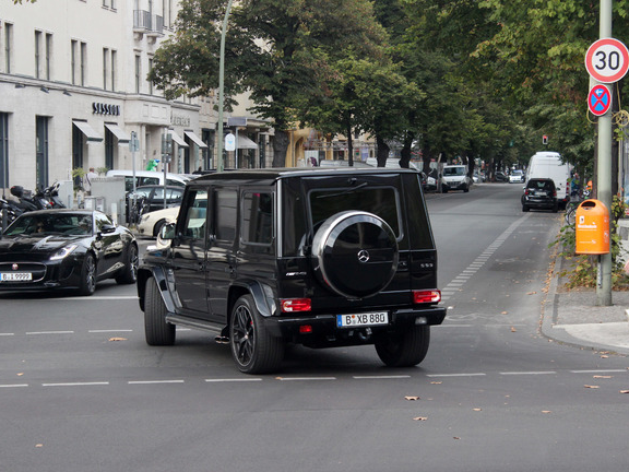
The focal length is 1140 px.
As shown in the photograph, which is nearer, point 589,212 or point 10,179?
point 589,212

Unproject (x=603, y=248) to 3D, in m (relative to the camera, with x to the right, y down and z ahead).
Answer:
(3.63, 0.16, 14.30)

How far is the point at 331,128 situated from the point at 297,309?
2130 inches

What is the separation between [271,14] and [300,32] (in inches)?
63.1

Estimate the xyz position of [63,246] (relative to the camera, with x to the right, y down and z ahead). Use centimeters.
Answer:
(-379, 16, 1719)

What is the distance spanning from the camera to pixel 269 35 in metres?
52.9

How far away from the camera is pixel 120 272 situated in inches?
767

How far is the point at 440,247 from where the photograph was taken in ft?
91.1

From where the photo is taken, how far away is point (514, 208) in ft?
177

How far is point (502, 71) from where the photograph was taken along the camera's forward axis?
913 inches

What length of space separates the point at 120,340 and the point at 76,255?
4788mm

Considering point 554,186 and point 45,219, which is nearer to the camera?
point 45,219

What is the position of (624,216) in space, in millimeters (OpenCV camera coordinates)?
(4796, -296, 17644)

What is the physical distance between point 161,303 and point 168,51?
41.1m

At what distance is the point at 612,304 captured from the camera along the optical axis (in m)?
14.9

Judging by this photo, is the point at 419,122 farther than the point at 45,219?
Yes

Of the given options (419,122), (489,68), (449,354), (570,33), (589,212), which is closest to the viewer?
(449,354)

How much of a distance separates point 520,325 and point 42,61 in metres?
39.7

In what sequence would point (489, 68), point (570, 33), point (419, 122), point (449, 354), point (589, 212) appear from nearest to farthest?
point (449, 354) → point (589, 212) → point (570, 33) → point (489, 68) → point (419, 122)

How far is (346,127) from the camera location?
6520cm

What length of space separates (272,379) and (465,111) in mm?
64918

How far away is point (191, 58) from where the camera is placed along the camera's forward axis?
51.7 meters

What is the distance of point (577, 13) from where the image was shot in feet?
58.4
